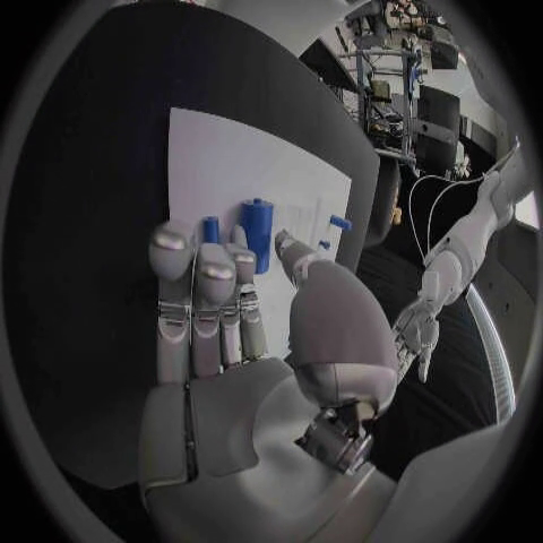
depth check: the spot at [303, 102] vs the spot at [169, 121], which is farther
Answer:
The spot at [303, 102]
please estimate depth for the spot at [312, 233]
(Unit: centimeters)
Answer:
26.3 cm
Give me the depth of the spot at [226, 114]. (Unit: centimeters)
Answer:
11.0 cm
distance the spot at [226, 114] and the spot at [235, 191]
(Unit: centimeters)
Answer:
6.3 cm
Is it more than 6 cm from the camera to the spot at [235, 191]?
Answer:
Yes
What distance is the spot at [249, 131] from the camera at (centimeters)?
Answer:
13.1 cm
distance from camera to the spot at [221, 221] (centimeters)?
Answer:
14.7 cm
